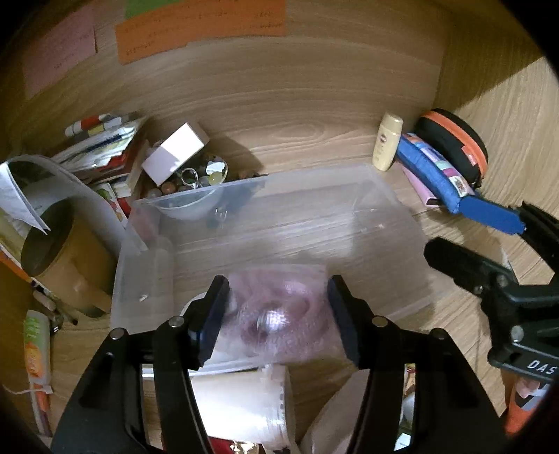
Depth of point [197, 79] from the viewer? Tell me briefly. Along the camera's viewing axis, point [197, 79] is 20.1 cm out.
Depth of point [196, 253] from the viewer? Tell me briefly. Along the camera's viewing axis, point [196, 253] is 23.1 cm out.
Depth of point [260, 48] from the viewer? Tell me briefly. Along the camera's viewing axis, point [260, 48] is 19.3 cm out.
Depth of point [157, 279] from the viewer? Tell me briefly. Along the camera's viewing axis, point [157, 279] is 18.2 cm out.
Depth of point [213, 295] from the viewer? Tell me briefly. Along the camera's viewing axis, point [213, 295] is 9.5 cm out.
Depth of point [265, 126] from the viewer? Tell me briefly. Along the camera's viewing axis, point [265, 126] is 27.9 cm out.
